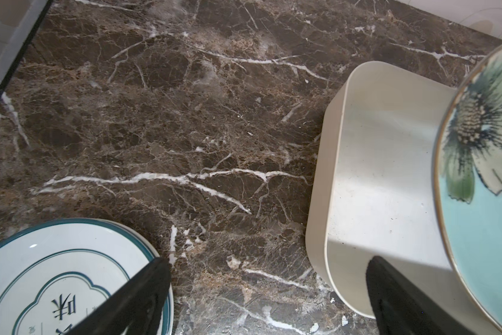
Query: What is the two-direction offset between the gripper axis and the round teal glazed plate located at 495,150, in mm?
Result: Right 142mm, up 34mm.
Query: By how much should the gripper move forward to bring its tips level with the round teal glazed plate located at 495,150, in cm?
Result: About 5.0cm.
